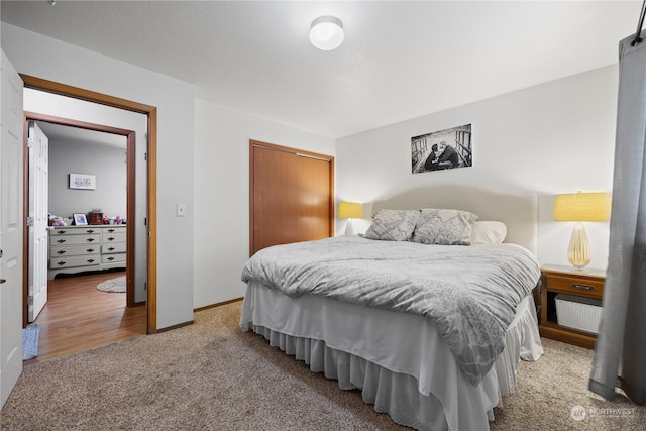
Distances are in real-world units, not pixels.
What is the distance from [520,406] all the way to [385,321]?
86 cm

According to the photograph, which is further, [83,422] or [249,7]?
[249,7]

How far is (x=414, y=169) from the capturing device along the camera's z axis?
3.75 m

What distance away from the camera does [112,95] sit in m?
2.31

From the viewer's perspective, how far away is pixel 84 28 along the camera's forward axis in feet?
6.43

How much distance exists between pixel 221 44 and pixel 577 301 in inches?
136

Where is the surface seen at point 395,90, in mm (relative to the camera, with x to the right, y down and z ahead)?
(742, -1288, 2910)

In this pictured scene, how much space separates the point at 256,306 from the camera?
2350mm

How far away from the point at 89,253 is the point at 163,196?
3.68 meters

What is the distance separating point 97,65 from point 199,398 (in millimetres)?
2569

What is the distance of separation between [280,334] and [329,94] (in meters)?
2.40

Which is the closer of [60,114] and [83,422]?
[83,422]

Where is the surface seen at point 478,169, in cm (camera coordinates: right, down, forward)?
(177, -53, 321)

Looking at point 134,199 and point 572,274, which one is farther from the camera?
point 134,199

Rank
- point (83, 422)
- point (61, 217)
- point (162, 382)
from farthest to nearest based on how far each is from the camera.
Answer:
point (61, 217) → point (162, 382) → point (83, 422)

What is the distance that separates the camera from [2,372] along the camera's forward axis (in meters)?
1.52

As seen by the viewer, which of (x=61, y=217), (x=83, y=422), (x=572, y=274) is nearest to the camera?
(x=83, y=422)

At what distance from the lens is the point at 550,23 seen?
1898 millimetres

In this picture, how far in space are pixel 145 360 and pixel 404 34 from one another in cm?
295

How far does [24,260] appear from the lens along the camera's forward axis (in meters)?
2.66

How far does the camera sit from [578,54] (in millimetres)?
2258

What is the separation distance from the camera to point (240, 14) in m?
1.82

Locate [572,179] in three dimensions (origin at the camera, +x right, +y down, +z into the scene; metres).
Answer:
(2.30, -0.33, 2.61)
